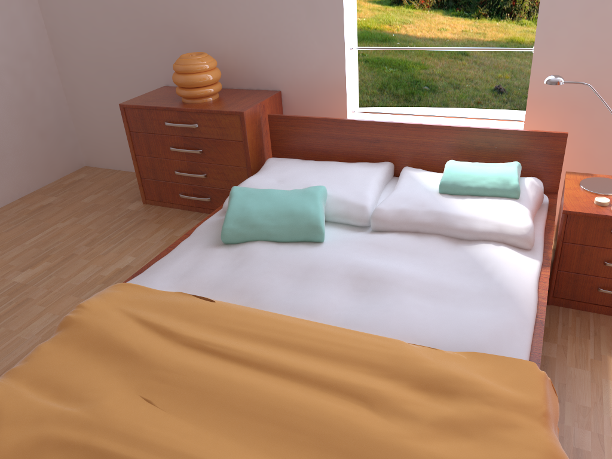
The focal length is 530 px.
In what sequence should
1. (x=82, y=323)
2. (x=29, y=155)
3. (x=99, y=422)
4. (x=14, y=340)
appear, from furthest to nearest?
(x=29, y=155), (x=14, y=340), (x=82, y=323), (x=99, y=422)

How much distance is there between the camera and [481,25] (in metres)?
4.29

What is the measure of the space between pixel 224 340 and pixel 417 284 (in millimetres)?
667

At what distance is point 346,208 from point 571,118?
3.73ft

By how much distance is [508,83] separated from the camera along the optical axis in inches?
174

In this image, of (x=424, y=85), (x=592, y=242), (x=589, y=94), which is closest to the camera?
(x=592, y=242)

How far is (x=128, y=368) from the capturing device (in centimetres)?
149

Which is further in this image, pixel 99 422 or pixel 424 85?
pixel 424 85

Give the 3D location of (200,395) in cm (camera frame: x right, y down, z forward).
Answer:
(-27, 43, 137)

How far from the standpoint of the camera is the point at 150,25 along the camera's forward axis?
3121 mm

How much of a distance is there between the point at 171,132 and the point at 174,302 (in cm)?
143

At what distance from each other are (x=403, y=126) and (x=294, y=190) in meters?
0.66

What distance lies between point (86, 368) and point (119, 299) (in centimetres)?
32

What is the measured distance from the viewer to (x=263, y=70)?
9.68ft

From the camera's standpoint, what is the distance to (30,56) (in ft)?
11.2

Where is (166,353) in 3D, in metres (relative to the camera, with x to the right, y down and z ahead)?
(-0.40, 0.35, 1.51)

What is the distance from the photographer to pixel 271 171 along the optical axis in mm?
2515

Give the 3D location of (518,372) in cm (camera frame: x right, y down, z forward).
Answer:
(54, 36, 135)

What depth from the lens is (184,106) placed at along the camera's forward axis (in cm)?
282

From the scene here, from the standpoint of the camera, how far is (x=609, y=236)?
1898mm

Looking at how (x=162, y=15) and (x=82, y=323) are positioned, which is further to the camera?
(x=162, y=15)

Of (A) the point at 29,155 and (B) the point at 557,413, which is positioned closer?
(B) the point at 557,413

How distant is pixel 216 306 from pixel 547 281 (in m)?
1.10
